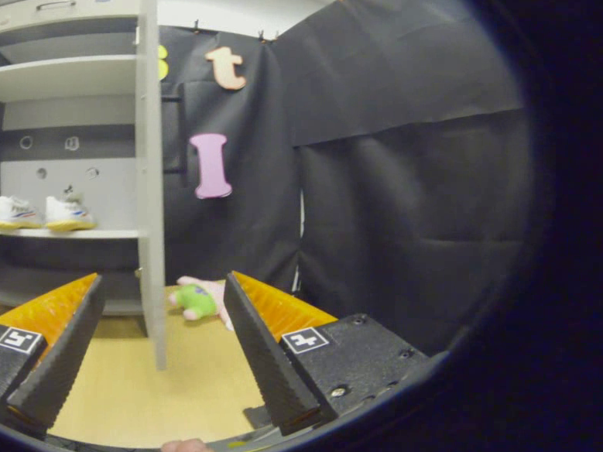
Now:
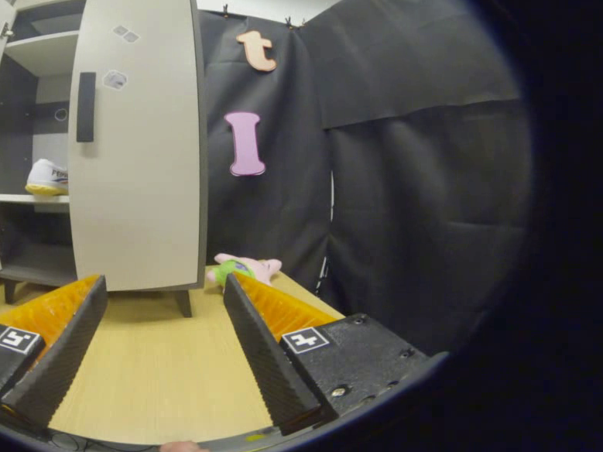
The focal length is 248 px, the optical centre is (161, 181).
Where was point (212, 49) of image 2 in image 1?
[180, 68]
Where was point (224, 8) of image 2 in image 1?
[195, 24]
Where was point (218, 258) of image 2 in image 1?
[181, 280]
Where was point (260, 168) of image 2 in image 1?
[226, 190]
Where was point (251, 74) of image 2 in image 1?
[220, 93]
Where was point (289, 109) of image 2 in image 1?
[258, 128]
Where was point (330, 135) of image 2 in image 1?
[300, 152]
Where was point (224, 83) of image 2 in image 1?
[191, 103]
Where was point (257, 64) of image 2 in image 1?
[225, 83]
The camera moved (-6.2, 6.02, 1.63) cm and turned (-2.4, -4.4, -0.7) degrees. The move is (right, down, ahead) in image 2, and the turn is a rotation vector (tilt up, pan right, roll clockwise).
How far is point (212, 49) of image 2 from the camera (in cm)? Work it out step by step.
In image 1: (180, 68)
Lens distortion: too large to triangulate
Estimated depth ≈ 96.8 cm
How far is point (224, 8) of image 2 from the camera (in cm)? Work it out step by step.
In image 1: (195, 24)
Lens distortion: too large to triangulate
Estimated depth ≈ 97.7 cm
